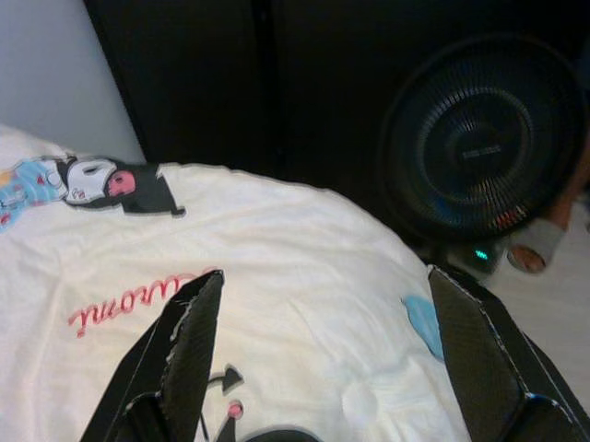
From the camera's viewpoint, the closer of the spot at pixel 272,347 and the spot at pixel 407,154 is the spot at pixel 272,347.
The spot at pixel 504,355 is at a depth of 7.3cm.
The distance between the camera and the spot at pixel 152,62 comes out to 91.6cm.
